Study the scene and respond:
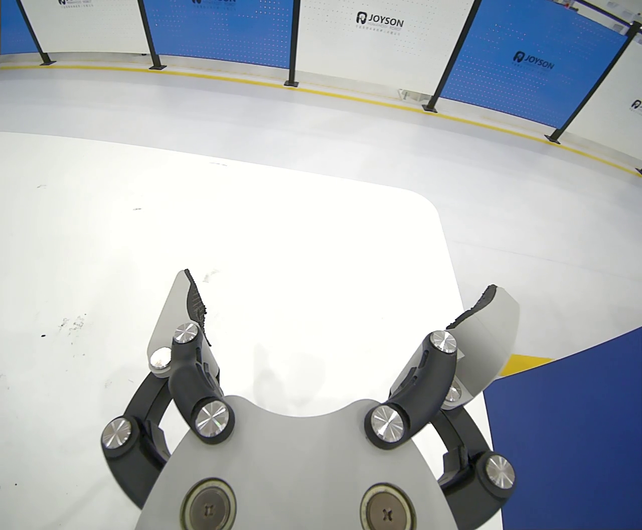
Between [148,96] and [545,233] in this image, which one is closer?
[545,233]

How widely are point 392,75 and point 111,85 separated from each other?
94.69 inches

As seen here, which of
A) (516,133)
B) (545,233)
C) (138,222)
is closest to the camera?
(138,222)

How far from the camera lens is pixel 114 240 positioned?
0.973 ft

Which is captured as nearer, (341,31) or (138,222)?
(138,222)

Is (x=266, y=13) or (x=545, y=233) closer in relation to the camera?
(x=545, y=233)

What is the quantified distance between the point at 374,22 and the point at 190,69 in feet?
5.493

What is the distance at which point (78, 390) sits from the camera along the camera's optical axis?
198 millimetres

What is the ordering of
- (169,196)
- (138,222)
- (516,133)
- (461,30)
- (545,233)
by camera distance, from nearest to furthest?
(138,222) < (169,196) < (545,233) < (461,30) < (516,133)

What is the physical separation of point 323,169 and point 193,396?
5.072ft

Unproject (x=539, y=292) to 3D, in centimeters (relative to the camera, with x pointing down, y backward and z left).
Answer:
(18.9, -116.3, -117.1)

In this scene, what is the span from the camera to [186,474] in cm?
5.0

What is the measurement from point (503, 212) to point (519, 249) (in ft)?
0.984

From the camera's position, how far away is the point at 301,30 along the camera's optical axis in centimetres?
191.1

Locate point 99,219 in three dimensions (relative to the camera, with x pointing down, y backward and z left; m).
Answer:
(-0.047, -0.314, 0.280)

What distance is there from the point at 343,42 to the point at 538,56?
1.703 metres

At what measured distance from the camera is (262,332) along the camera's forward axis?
0.244m

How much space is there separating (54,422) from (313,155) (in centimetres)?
161.5

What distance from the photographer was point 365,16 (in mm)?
1807

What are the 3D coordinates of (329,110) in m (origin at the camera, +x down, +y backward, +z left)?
(-1.211, -2.001, -0.156)

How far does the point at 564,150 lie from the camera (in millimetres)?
2252

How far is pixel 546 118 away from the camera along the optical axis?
220.5cm

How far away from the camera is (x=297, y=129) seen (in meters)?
1.753
